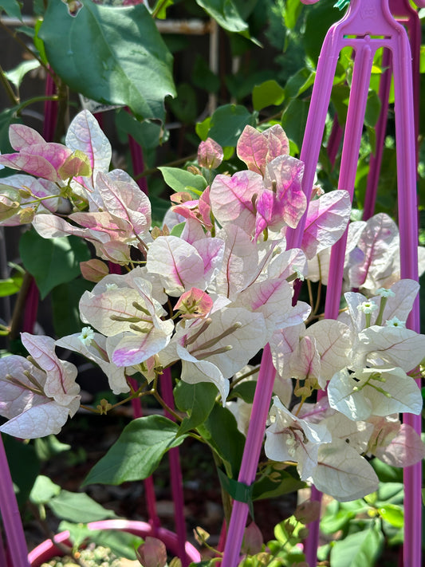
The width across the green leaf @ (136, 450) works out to 0.03 m.
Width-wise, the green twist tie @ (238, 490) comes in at 0.01 m.
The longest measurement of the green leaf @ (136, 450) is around 0.07 m.
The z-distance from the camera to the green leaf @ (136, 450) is 0.57 m.
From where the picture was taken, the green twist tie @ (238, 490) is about 0.55 m away.
